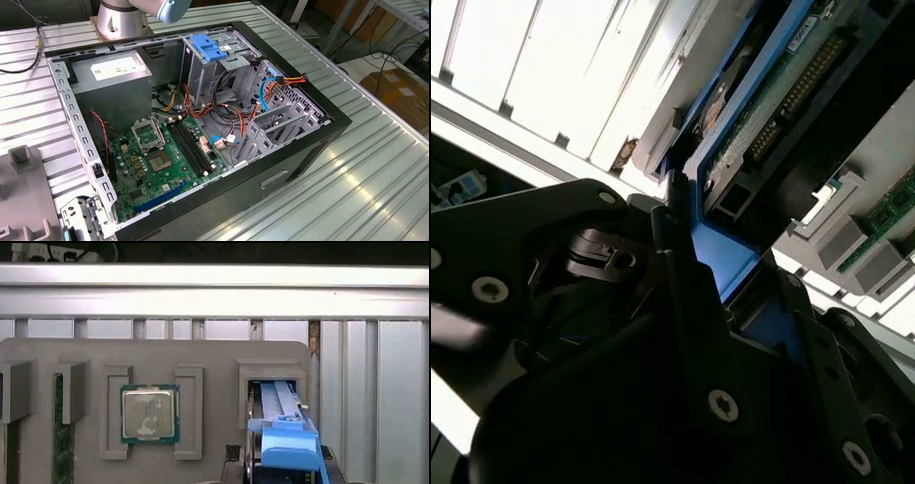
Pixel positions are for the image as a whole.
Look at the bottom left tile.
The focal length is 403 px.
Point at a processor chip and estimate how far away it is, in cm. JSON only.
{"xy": [150, 414], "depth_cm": 25.0}
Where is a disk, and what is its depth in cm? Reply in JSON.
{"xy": [276, 398], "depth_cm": 19.2}
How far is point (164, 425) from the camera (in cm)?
25.1
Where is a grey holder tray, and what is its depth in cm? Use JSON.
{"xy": [39, 352], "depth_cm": 25.9}
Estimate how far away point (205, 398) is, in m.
0.262
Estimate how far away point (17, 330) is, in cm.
26.5
